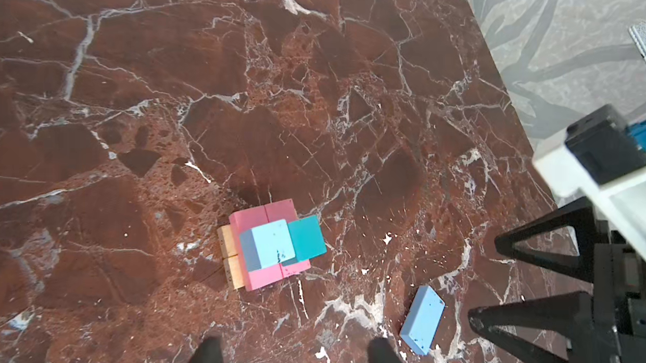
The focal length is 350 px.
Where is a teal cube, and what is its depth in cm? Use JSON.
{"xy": [307, 235], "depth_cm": 28.4}
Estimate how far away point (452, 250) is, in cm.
44.6
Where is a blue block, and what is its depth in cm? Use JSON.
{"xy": [422, 322], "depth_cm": 36.9}
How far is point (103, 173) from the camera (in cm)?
27.9
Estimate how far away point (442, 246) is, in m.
0.44
